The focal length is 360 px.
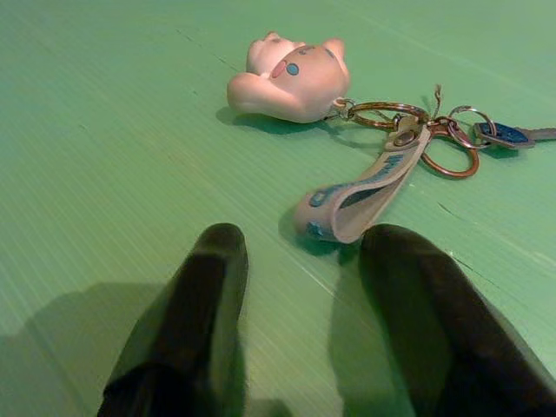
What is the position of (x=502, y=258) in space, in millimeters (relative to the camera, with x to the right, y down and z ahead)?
(69, 16, 111)

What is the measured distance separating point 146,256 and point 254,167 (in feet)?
0.167

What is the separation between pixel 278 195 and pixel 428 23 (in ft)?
0.491

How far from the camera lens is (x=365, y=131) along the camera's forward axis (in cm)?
14.5

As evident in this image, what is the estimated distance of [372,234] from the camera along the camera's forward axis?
0.327 feet

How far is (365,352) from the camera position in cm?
9.2

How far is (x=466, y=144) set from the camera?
13.4 centimetres

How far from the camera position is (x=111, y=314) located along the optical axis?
10.5 cm

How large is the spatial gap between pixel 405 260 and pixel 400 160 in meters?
0.052

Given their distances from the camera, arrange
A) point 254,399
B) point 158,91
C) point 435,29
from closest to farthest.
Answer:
1. point 254,399
2. point 158,91
3. point 435,29

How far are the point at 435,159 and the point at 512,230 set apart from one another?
0.119 ft

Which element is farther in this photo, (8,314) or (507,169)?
(507,169)

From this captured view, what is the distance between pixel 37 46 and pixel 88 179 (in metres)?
0.110

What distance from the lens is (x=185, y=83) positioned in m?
0.169

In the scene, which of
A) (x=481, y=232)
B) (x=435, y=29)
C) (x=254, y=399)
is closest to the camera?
(x=254, y=399)

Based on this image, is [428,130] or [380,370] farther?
[428,130]

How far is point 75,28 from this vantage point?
200 mm

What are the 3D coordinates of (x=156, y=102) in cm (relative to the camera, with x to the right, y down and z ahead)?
(-5.7, -4.8, 16.0)

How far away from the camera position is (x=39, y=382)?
9.5 cm

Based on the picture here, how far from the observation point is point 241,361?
0.300ft

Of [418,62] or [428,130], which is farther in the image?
[418,62]

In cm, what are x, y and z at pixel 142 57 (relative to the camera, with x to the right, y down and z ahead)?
(-7.3, -7.9, 18.5)

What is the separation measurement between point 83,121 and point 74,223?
0.056 metres
